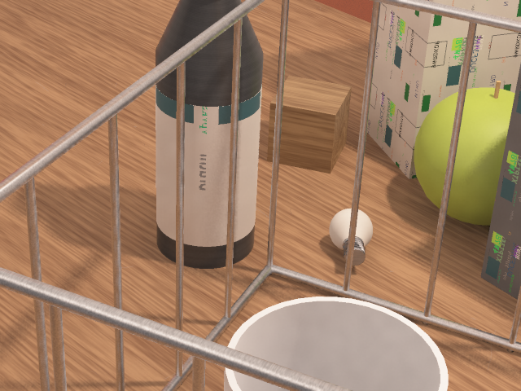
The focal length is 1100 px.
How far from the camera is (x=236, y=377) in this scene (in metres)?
0.447

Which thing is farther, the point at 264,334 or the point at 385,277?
the point at 385,277

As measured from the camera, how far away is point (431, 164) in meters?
0.627

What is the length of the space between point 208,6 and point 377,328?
18.3 cm

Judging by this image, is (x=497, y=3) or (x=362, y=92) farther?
(x=362, y=92)

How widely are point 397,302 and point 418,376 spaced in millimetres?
137

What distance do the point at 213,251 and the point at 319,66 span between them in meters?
0.273

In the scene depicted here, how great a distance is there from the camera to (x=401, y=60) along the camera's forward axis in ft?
2.236

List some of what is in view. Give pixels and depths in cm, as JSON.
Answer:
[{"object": "cube", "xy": [311, 124], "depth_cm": 68.5}]

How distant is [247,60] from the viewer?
55.2cm

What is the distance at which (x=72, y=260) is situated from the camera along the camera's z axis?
1.997ft

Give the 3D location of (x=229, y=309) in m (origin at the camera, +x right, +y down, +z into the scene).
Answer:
(-0.016, 0.058, 0.560)

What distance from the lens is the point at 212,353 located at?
0.283 metres

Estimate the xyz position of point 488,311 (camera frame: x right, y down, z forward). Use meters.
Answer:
(0.122, 0.062, 0.586)

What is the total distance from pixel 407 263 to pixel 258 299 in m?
0.092

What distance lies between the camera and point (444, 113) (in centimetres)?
63.0

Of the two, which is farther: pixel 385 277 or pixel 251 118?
pixel 385 277

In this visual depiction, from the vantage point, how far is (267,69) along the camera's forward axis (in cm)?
82.4
